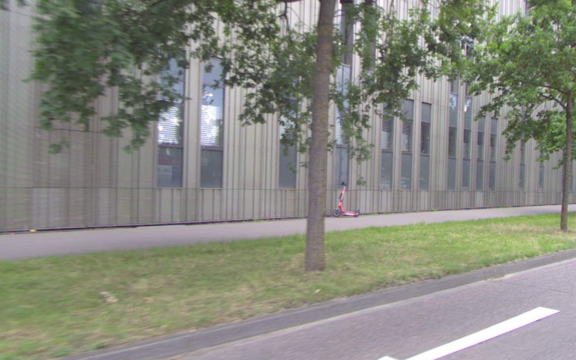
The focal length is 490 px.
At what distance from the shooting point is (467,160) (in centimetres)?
2333

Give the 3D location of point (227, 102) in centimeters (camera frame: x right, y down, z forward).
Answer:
(-179, -221, 1451)

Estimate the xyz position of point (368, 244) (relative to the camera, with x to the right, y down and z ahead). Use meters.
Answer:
(1.76, 1.35, 10.65)

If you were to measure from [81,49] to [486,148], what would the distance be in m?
23.1

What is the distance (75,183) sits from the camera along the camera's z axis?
11.7 meters

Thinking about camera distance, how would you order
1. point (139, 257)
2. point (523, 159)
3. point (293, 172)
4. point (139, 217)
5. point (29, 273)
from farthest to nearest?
point (523, 159) > point (293, 172) > point (139, 217) > point (139, 257) > point (29, 273)

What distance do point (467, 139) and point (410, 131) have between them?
4.71 meters

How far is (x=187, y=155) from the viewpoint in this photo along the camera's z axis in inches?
535

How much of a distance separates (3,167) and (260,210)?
713cm

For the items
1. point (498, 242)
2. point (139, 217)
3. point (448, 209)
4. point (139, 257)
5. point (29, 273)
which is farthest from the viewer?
point (448, 209)

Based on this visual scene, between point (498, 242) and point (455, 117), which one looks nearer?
point (498, 242)

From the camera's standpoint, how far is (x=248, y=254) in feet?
30.9

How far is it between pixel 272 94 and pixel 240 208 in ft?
14.7

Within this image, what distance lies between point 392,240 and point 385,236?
1.75 ft

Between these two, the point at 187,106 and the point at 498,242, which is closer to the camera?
the point at 498,242

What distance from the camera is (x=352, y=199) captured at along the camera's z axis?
713 inches

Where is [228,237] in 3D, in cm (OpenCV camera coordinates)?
(-138, 128, 1129)

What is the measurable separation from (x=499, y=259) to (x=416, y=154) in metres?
12.2

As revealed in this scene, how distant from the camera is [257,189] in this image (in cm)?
1525

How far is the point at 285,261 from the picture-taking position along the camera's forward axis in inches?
336

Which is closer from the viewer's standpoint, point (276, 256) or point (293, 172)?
point (276, 256)

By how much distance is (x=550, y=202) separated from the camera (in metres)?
29.7

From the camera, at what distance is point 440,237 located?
11.9 meters
